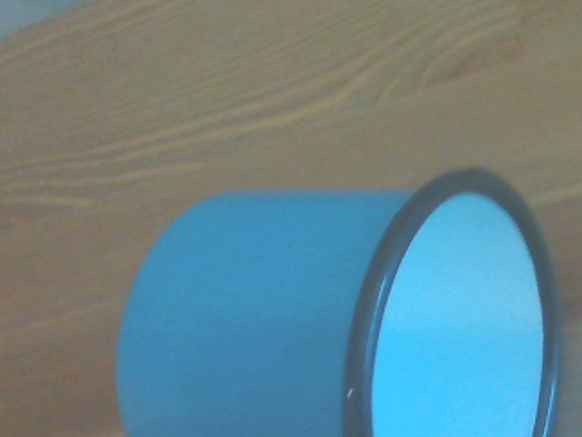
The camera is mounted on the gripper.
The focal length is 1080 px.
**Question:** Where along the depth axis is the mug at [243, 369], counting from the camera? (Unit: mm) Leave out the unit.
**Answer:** 242

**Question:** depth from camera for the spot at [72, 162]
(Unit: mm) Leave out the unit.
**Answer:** 417

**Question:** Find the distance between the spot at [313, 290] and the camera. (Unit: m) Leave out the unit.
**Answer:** 0.238

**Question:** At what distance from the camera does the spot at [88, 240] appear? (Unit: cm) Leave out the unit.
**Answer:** 40.1

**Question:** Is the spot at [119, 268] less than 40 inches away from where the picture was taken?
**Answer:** Yes.

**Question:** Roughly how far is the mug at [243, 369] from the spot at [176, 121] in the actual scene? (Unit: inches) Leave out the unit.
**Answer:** 6.6

